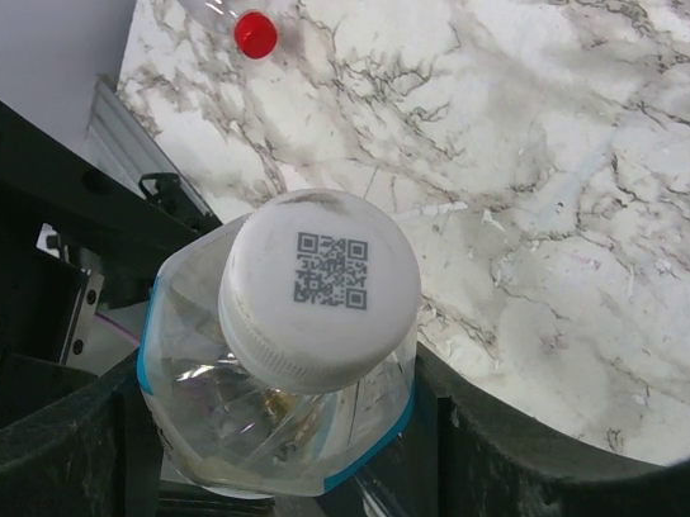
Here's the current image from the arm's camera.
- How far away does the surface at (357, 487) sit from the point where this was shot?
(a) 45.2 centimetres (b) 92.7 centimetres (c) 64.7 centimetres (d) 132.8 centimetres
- (a)
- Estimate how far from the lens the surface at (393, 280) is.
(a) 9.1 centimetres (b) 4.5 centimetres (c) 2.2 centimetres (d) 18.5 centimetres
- (a)
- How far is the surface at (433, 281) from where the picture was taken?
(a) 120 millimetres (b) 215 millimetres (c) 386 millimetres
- (c)
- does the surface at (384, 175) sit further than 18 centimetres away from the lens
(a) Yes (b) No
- (a)
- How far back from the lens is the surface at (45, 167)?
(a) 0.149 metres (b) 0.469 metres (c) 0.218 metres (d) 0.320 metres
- (a)
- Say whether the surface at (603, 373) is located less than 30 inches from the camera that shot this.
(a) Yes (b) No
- (a)
